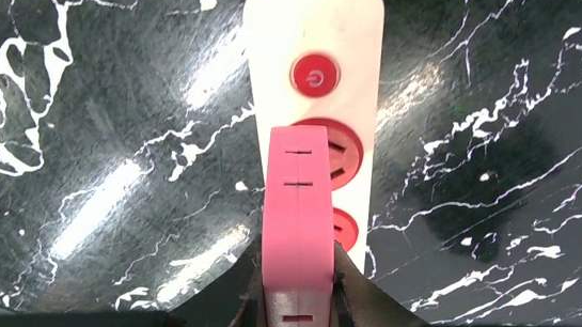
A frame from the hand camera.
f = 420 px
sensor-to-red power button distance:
0.14 metres
